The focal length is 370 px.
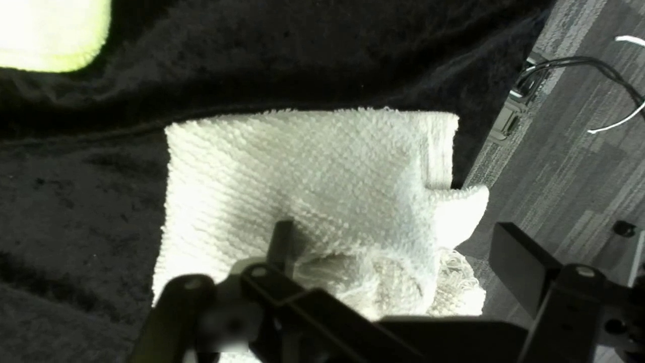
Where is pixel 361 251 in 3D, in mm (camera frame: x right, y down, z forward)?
(16, 30, 162)

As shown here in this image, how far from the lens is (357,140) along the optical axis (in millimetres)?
172

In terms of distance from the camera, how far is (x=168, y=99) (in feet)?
0.581

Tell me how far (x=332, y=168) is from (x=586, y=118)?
4.584ft

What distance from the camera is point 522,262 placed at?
0.136m

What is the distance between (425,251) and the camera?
0.594ft

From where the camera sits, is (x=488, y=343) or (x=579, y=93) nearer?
(x=488, y=343)

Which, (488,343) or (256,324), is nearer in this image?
(488,343)

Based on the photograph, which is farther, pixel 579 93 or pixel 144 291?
pixel 579 93

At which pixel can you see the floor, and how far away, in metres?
[570, 169], 1.315 metres

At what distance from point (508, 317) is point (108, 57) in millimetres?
1825

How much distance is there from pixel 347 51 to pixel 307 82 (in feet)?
0.082

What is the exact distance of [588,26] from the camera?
1110 millimetres

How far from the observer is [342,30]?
0.178 m

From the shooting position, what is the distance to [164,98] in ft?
0.580

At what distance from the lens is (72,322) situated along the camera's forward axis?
0.731 ft

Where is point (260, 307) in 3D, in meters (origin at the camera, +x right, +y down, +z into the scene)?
(-0.018, 0.035, 0.105)

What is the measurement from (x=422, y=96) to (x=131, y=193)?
0.162 m
